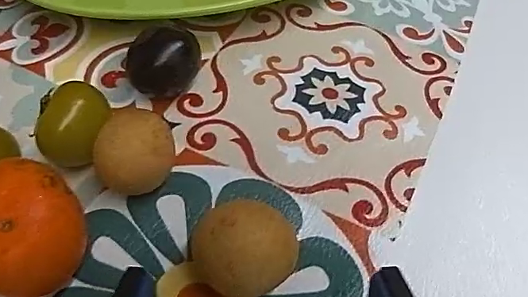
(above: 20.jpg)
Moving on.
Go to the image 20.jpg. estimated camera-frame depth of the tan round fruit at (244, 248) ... 12.5 cm
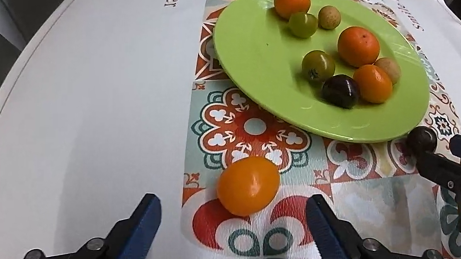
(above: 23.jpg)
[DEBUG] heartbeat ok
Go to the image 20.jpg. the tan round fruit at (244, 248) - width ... 2.9 cm
